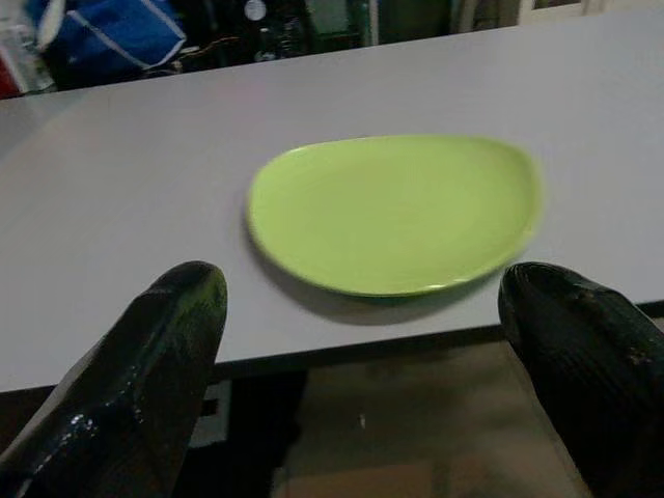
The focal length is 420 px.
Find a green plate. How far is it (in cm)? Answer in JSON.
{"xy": [393, 212], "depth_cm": 29.9}
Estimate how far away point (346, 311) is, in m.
0.237
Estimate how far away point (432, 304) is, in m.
0.232
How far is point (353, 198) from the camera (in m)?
0.319
